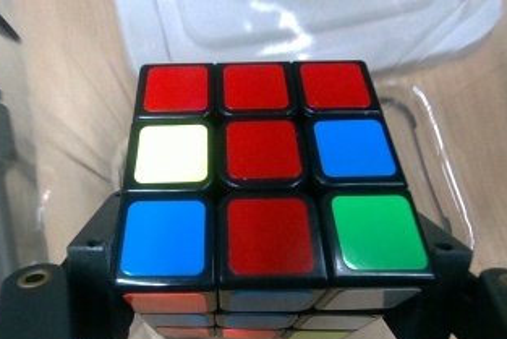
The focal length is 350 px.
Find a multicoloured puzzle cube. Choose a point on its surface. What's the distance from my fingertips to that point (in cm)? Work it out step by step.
Where the fingertips would meet: pixel (242, 221), depth ≈ 11.2 cm
Multicoloured puzzle cube: pixel (271, 247), depth ≈ 6.1 cm
Ahead = object depth − fingertip depth = 6.1 − 11.2 = -5.1 cm
Right of the fingertips ≈ 0.1 cm
Down from the fingertips ≈ 0.1 cm
Distance = √(ahead² + right² + down²) = √((-5.1)² + 0.1² + 0.1²) = 5.1 cm
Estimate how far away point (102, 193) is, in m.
0.20
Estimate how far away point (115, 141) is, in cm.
20.8
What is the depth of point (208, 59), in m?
0.22
